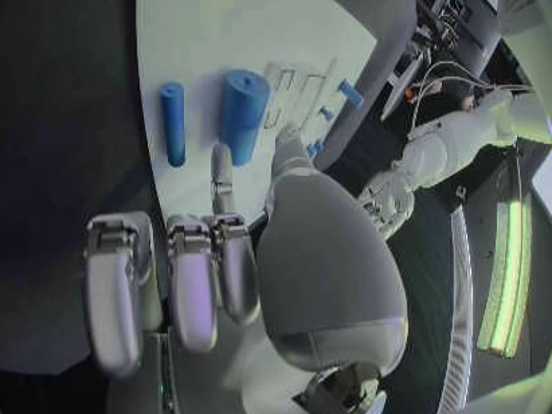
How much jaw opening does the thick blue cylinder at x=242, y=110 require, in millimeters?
33
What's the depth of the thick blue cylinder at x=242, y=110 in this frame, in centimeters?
12.1
